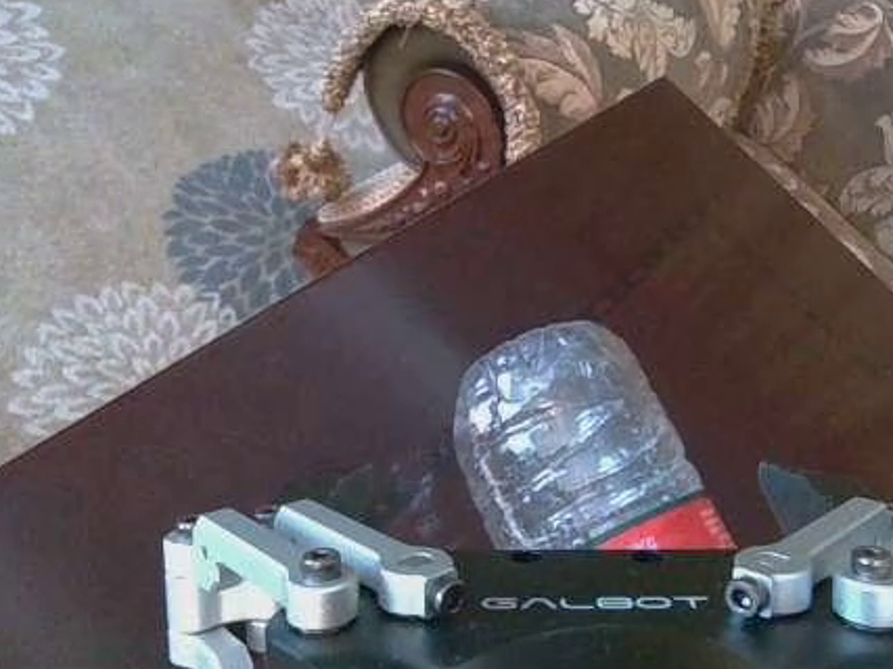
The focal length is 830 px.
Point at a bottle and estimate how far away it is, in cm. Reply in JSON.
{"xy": [571, 454], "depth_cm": 23.0}
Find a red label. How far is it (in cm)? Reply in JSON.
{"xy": [687, 527], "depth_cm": 22.1}
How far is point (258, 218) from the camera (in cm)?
132.7
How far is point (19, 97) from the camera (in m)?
1.253
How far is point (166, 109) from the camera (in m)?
1.361
